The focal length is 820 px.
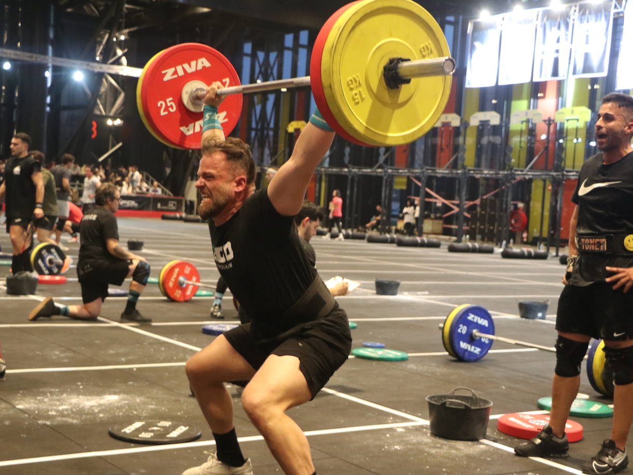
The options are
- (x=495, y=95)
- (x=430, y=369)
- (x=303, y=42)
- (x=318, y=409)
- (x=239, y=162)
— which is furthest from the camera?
(x=303, y=42)

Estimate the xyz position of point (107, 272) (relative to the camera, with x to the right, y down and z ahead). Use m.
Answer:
(-1.64, 0.27, 6.45)

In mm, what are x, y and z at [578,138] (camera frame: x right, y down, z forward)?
(6468, -2448, 20089)

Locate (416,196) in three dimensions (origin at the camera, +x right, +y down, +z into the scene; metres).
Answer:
(2.95, -1.20, 24.14)

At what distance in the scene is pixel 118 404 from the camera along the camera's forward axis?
4.12 m

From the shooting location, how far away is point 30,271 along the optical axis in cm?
874

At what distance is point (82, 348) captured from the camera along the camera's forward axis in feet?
18.0

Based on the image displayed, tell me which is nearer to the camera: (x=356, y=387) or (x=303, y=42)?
(x=356, y=387)

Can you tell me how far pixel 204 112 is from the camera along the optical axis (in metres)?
3.46

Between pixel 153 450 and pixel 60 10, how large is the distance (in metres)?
28.0

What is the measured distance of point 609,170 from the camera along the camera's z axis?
3449 millimetres

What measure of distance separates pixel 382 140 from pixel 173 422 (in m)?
1.96

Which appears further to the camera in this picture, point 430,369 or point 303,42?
point 303,42

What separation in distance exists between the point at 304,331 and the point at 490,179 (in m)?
20.6

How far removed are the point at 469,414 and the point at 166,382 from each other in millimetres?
1803

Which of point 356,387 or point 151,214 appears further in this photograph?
point 151,214

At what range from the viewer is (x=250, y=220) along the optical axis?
2561 millimetres

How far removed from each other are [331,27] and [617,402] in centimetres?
202

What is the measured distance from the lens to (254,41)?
29248 mm

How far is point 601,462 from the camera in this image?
3.29 metres

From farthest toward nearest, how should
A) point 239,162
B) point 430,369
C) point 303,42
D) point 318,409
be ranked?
point 303,42 → point 430,369 → point 318,409 → point 239,162

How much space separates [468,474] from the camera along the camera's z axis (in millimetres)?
3220

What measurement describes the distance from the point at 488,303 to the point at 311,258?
6.03 metres
